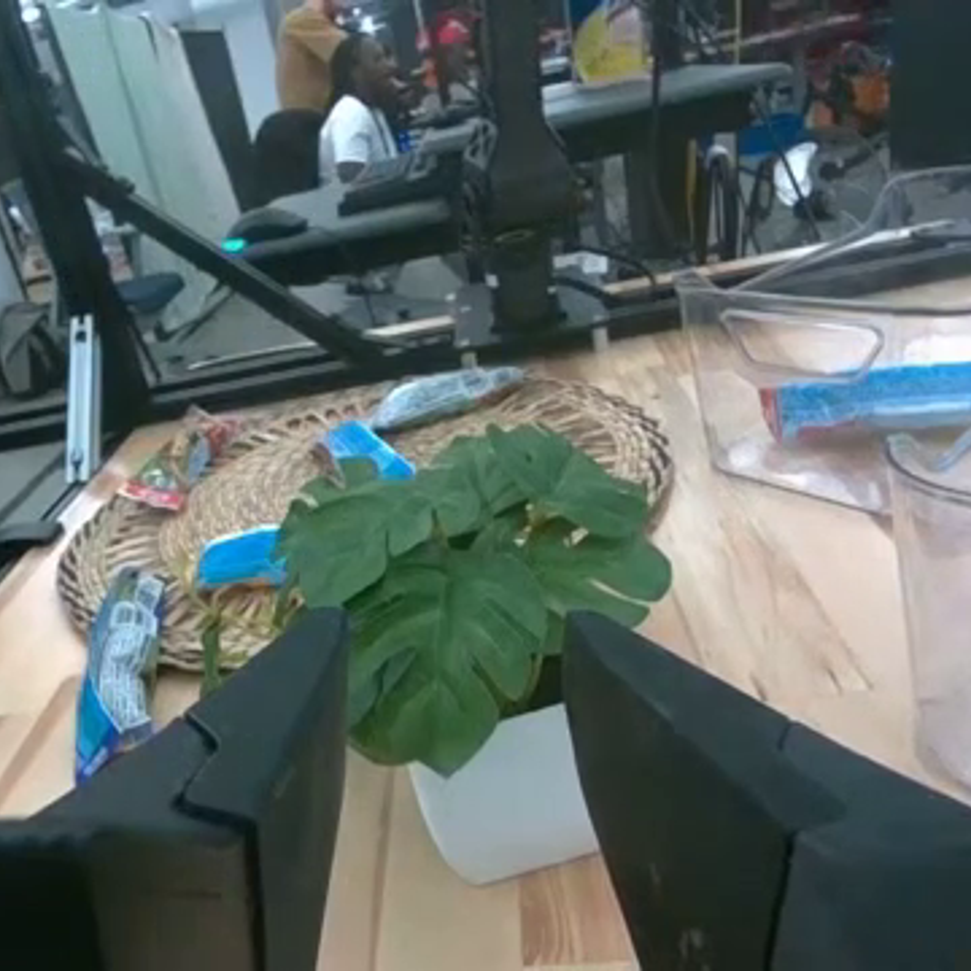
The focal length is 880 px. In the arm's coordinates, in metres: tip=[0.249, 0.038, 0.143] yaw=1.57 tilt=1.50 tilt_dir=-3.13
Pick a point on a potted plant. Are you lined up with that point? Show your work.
Potted plant: at (465, 551)
Going straight down, the gripper lands: below the image
Gap right in the image ≈ 0.003 m
Gap up in the image ≈ 0.099 m
Image right, in the arm's axes = (cos(yaw), sin(yaw)) = (cos(1.57), sin(1.57)) = (0.001, 1.000)
Image up, in the arm's axes = (-sin(yaw), cos(yaw)) = (-1.000, 0.001)
Move = gap right × image right + gap up × image up = 0.003 × (0.001, 1.000) + 0.099 × (-1.000, 0.001) = (-0.099, 0.003) m
Goal = tip + move = (0.249, 0.038) + (-0.099, 0.003) = (0.150, 0.041) m
Length of the move = √((-0.099)² + 0.003²) = 0.099 m
Lined up (within 0.02 m)? 0.099 ≥ 0.02, so no
